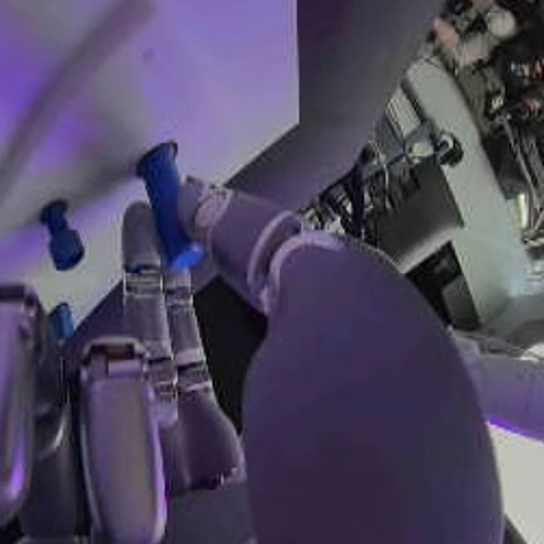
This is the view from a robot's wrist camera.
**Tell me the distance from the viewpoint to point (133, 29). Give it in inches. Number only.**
2.8

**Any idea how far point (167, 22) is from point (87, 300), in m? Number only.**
0.184

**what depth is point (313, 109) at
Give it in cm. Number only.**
22.5

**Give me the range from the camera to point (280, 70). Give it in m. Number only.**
0.146

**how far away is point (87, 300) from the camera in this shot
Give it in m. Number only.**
0.200

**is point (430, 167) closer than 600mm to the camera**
No.

